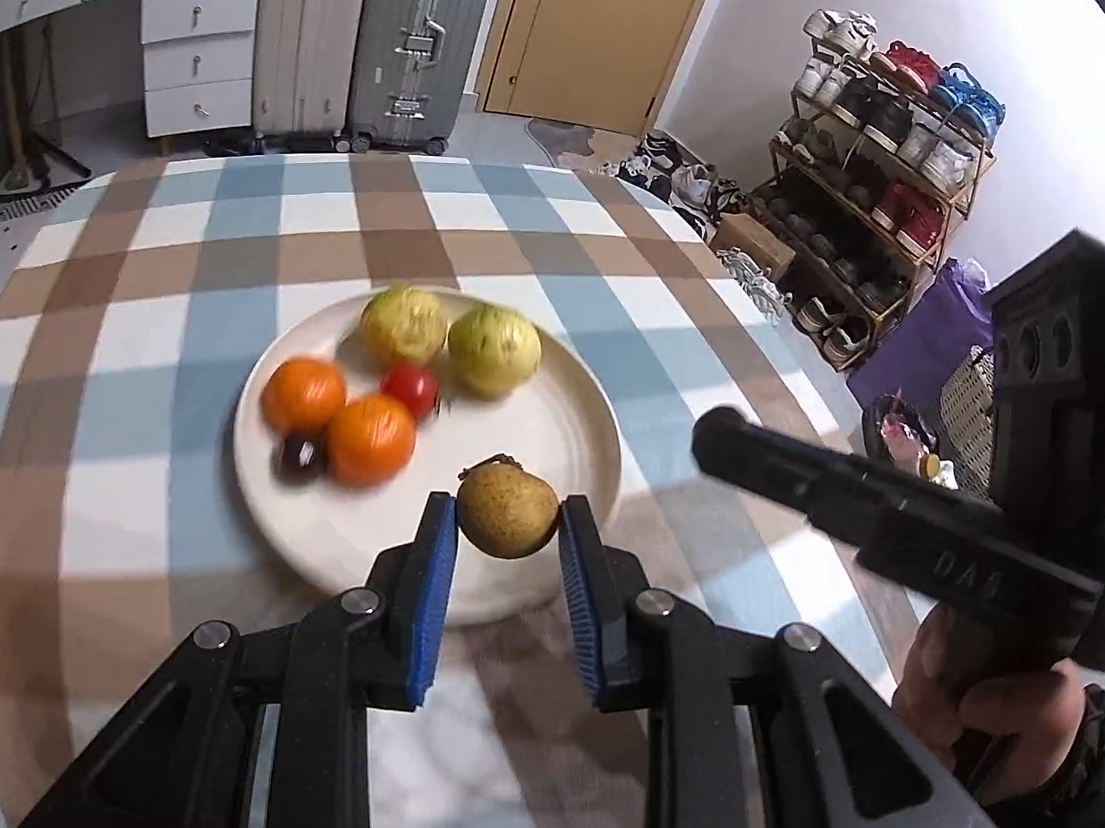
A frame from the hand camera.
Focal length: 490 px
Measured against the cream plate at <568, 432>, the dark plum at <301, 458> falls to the left in the image.
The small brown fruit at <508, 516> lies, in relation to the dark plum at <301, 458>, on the right side of it in the image.
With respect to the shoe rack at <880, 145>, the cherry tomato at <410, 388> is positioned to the left in the frame.
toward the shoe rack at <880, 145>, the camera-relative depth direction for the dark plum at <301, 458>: farther
